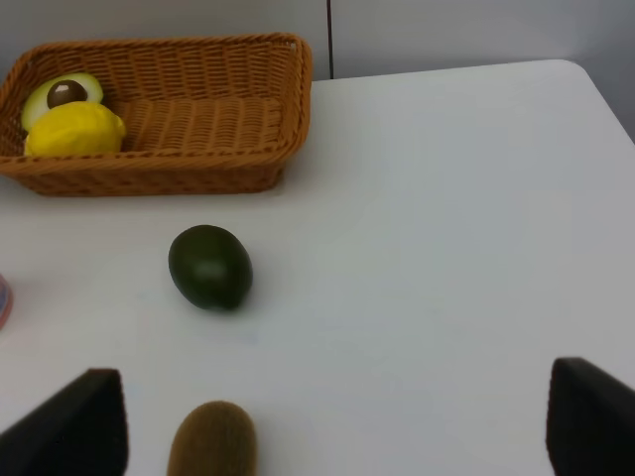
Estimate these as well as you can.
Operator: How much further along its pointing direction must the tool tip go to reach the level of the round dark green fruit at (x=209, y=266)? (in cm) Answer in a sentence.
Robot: Counting only the direction the gripper points, the round dark green fruit at (x=209, y=266) is ahead of the jaw tips by 29.2 cm.
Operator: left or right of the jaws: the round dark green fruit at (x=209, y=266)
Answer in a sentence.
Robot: The round dark green fruit at (x=209, y=266) lies to the gripper's left.
